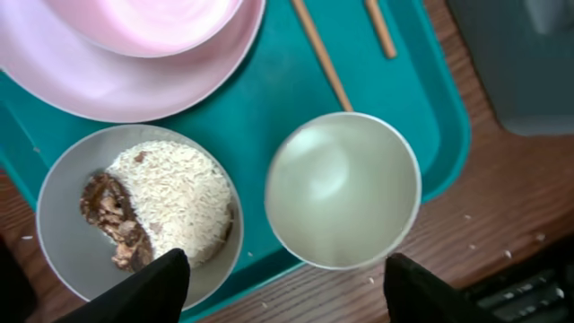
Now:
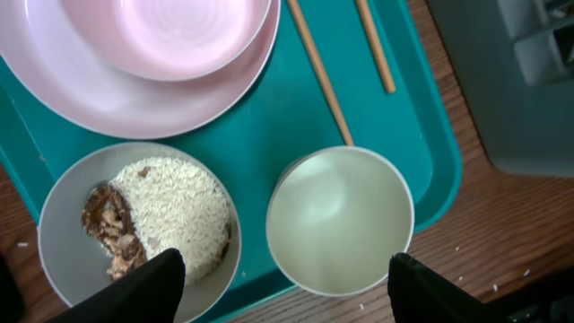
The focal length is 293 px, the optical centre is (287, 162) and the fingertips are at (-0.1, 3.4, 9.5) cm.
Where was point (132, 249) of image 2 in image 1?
[134, 235]
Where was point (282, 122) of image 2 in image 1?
[277, 95]
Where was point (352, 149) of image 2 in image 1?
[351, 114]
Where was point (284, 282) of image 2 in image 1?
[291, 259]
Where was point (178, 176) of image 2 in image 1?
[175, 159]
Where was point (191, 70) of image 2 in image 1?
[178, 45]
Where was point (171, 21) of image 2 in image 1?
out of view
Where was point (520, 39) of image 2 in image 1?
out of view
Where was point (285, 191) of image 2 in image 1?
[285, 166]
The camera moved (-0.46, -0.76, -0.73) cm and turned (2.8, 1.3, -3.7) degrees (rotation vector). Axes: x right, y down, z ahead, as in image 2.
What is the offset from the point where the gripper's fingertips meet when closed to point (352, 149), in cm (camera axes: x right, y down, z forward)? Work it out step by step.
Match in image 1: (351, 114)
Lens distortion: small
Without the rotation = (351, 114) rotated by (-2.8, -1.3, 3.7) degrees = (346, 133)
Disparity in y = 133 - 149 = -16 px
Pixels from centre = 133 - 162 = -29 px
Depth = (focal length * move down - pixels from centre * move ahead) / disparity = (293 * (-0.76) - (-29) * (-0.73)) / (-16) = (-222.68 - 21.17) / (-16) = -243.85 / (-16) = 15.2 cm
Right of the camera = (x - centre x) * depth / focal length = (352 - 287) * 15.2 / 293 = 3.4 cm
Down from the camera = (y - centre y) * depth / focal length = (149 - 162) * 15.2 / 293 = -0.7 cm
From the fingertips = (right, down, depth) - fingertips = (3.4, -0.7, 15.2) - (-0.1, 3.4, 9.5) = (3.5, -4.1, 5.7) cm
Between the fingers? no
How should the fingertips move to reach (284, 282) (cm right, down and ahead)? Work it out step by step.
Match in image 1: (291, 259)
Lens distortion: small
Without the rotation = (291, 259) rotated by (-2.8, -1.3, 3.7) degrees = (278, 275)
Disparity in y = 275 - 282 = -7 px, too small to triangulate
Depth ~ 22.8 cm
Right of the camera = (x - centre x) * depth / focal length = (284 - 287) * 22.8 / 293 = -0.2 cm
Down from the camera = (y - centre y) * depth / focal length = (282 - 162) * 22.8 / 293 = 9.3 cm
From the fingertips = (right, down, depth) - fingertips = (-0.2, 9.3, 22.8) - (-0.1, 3.4, 9.5) = (-0.1, 5.9, 13.3) cm
Between the fingers? no
